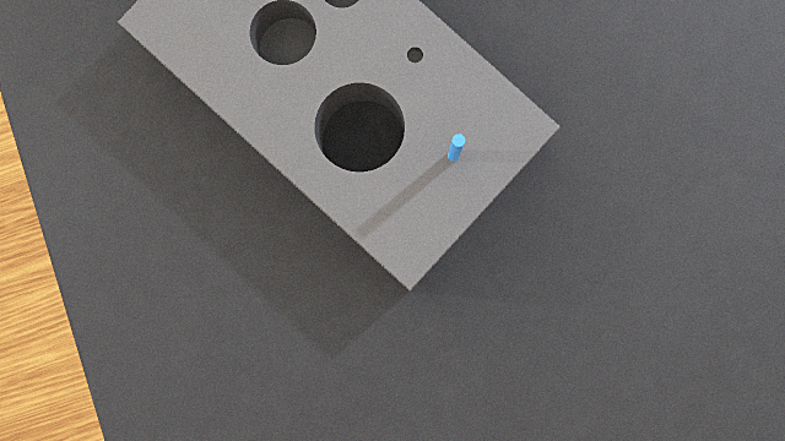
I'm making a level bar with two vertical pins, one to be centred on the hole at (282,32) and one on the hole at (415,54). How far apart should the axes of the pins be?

5.7 cm

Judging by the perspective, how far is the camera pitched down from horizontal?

86 degrees

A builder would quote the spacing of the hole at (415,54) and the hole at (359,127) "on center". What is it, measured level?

3.9 cm

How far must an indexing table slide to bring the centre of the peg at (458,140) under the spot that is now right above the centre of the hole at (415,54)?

4.6 cm

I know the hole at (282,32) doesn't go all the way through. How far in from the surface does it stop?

2.9 cm

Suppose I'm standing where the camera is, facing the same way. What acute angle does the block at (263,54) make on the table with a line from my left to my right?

43 degrees

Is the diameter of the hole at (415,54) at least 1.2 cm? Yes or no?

No

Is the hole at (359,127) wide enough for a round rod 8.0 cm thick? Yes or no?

No

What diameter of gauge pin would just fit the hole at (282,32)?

2.8 cm

